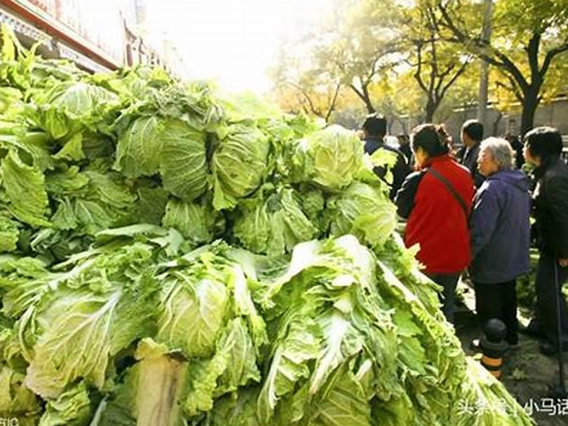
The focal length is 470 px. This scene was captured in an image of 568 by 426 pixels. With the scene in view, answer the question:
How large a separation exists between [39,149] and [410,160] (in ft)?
37.4

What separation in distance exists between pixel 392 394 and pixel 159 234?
1.09m

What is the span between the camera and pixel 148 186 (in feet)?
7.23

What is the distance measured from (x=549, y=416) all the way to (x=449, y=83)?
70.8 feet

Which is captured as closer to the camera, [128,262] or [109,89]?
[128,262]

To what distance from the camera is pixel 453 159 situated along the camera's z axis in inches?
170

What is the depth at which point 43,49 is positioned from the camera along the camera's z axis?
7.59 metres

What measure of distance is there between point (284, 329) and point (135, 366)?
19.1 inches

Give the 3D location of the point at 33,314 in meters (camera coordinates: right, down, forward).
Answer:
(-0.79, 0.32, 1.50)

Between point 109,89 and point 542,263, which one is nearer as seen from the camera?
point 109,89

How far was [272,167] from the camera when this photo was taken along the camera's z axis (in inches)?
88.7

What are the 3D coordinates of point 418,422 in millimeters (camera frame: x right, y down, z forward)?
(429, 671, 1480)

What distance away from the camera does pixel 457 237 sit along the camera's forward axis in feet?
13.8

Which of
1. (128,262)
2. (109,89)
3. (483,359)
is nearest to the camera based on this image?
(128,262)

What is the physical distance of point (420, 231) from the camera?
14.0ft

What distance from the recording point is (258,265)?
1954 mm

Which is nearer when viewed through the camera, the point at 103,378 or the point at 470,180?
the point at 103,378

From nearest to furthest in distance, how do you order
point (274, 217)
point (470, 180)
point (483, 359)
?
point (274, 217), point (483, 359), point (470, 180)

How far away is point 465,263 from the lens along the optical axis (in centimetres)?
430

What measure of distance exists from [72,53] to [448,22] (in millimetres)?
11607

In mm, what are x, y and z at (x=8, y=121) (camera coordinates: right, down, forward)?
(-1319, -441, 2278)

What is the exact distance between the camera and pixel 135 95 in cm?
242

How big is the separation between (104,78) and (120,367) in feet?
5.62
